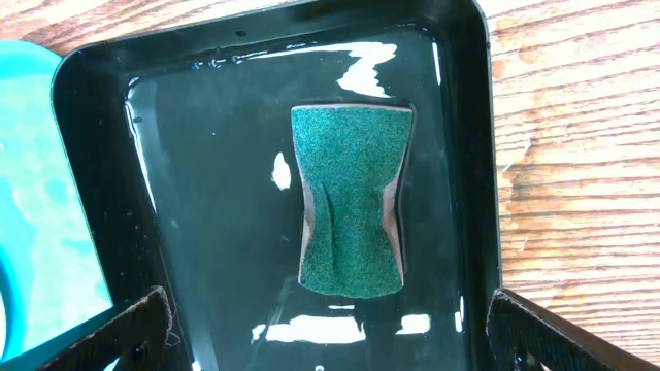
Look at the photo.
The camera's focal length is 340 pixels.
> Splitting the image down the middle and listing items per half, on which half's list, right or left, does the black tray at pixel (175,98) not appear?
right
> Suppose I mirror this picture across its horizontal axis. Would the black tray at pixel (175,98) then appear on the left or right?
left
